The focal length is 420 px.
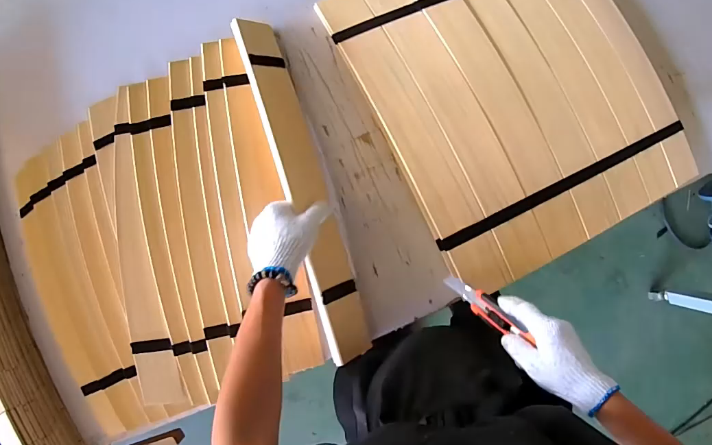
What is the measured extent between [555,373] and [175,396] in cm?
56.9

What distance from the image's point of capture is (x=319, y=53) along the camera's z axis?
662mm

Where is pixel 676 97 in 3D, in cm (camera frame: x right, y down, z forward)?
(62.6, -27.2, 63.1)

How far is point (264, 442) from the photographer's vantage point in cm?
36.3

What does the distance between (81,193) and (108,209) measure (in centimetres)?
7.4

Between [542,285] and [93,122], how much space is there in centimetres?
139.5

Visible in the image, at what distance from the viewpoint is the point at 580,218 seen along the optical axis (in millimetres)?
601

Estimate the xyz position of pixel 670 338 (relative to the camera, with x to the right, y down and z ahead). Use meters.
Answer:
(1.298, 0.443, 1.332)

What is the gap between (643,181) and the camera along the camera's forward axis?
599mm

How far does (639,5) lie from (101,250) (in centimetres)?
110.6

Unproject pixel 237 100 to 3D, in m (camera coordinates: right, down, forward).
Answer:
(-0.185, -0.192, 0.621)

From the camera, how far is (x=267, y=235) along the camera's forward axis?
526 mm

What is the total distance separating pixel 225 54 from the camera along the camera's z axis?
62.9 cm

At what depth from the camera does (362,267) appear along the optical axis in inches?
25.07

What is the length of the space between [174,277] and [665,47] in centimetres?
101.1

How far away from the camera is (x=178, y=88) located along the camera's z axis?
629 millimetres

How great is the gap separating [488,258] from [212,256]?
0.413 meters

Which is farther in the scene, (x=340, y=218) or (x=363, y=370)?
(x=340, y=218)

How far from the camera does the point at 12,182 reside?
2.157 ft

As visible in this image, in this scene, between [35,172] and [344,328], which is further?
[35,172]
